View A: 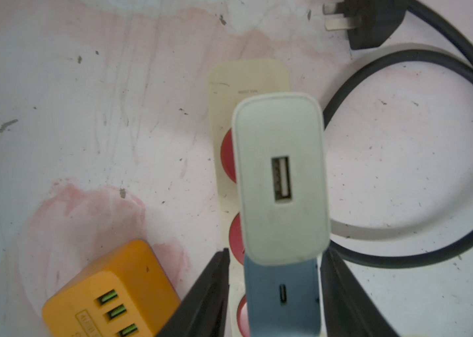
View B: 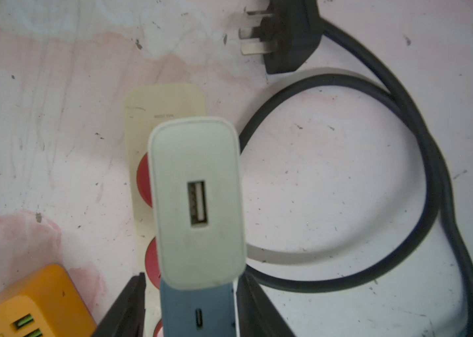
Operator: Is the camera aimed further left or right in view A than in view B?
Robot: left
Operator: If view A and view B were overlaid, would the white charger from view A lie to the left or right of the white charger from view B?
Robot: right
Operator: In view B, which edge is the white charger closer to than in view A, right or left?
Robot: left
